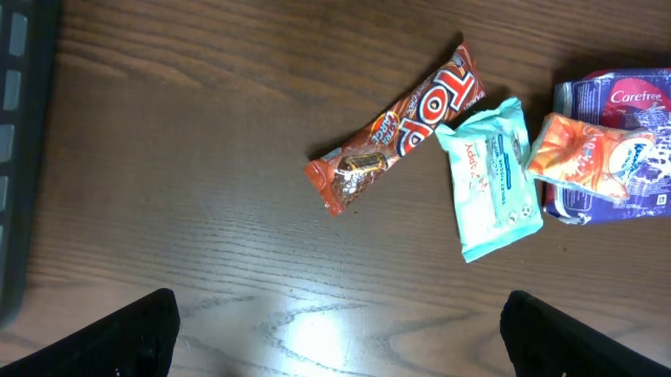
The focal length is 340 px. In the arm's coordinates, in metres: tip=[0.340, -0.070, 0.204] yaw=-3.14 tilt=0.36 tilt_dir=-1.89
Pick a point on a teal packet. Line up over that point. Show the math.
Teal packet: pixel (497, 208)
Going straight down, the gripper lands at: (308, 199)
Offset right in the image ~ 0.160 m
Offset up in the image ~ -0.004 m
Image right, in the arm's axes = (cos(yaw), sin(yaw)) = (cos(-3.14), sin(-3.14)) = (-1.000, -0.002)
Image up, in the arm's axes = (-sin(yaw), cos(yaw)) = (0.002, -1.000)
Move = offset right * image right + offset up * image up = 0.160 * (-1.000, -0.002) + (-0.004) * (0.002, -1.000) = (-0.160, 0.004) m
Goal = tip + move = (0.340, -0.070) + (-0.160, 0.004) = (0.180, -0.066) m
Length of the move = sqrt((-0.160)**2 + 0.004**2) = 0.160 m
Lined up to begin with (within 0.02 m)? 0.160 >= 0.02, so no
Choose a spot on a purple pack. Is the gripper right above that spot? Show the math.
Purple pack: pixel (619, 98)
Going straight down, the gripper lands at: (308, 199)
Offset right in the image ~ 0.238 m
Offset up in the image ~ 0.087 m
Image right, in the arm's axes = (cos(yaw), sin(yaw)) = (cos(-3.14), sin(-3.14)) = (-1.000, -0.002)
Image up, in the arm's axes = (-sin(yaw), cos(yaw)) = (0.002, -1.000)
Move = offset right * image right + offset up * image up = 0.238 * (-1.000, -0.002) + 0.087 * (0.002, -1.000) = (-0.238, -0.087) m
Goal = tip + move = (0.340, -0.070) + (-0.238, -0.087) = (0.102, -0.157) m
Length of the move = sqrt((-0.238)**2 + (-0.087)**2) = 0.253 m
Lined up (within 0.02 m)? 0.253 >= 0.02, so no
